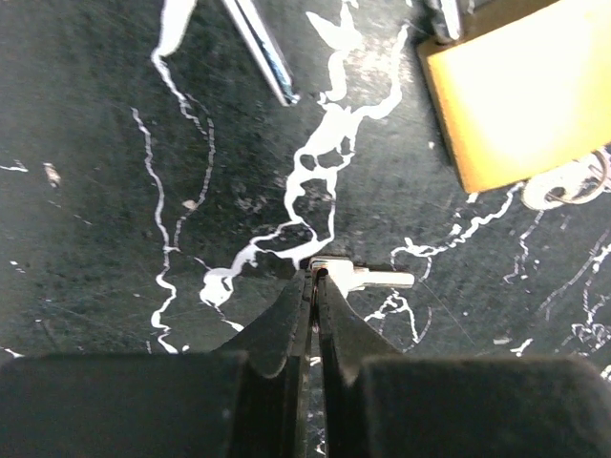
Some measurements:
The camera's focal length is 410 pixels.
> Could you estimate how far the brass padlock at pixel x=548, y=86 is from the camera, in mm?
Close to 96 mm.
> The spot at x=103, y=179 vs the key at pixel x=374, y=279: is the first one nearer the camera? Yes or no?
Yes
> How far away does the spot at x=146, y=70 sit from the point where this was shot, in mm?
About 100 mm.
> camera to the spot at x=607, y=324 distance pls
Measure in mm.
204 mm from the camera.
> I want to know how far the spot at x=222, y=228 is from the camera. Measure in mm.
Looks like 135 mm.
